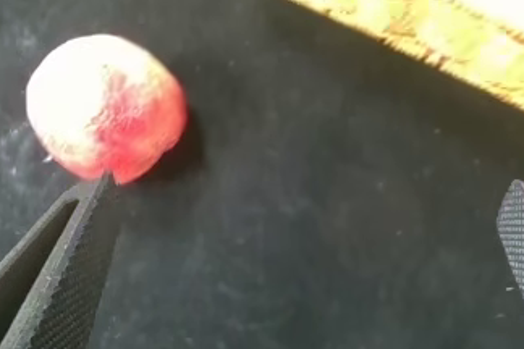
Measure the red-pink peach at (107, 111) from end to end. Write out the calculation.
Actual size ≈ 6.9 cm
Edges: (49, 53), (158, 162)
Size in the image = √((158 - 49)² + (162 - 53)²) = 154 px
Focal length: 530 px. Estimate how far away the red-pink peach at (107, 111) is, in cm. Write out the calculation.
Depth = focal length × actual size / size in the image = 530 × 6.9 / 154 = 23.7 cm
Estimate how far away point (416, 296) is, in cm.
23.8
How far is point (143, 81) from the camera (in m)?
0.23
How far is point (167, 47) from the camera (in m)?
0.29
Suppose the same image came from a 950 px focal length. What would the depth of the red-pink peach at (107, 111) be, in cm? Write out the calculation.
Depth = focal length × actual size / size in the image = 950 × 6.9 / 154 = 42.6 cm
